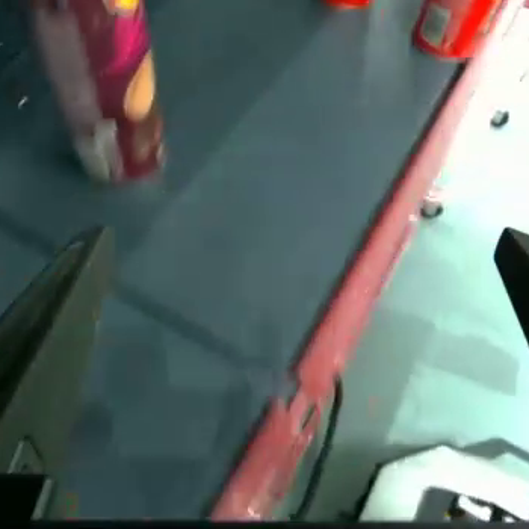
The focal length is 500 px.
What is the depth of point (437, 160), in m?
0.437
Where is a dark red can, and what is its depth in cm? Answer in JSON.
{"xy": [88, 15], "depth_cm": 26.0}
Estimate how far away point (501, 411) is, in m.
1.253
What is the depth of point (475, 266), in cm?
145.4
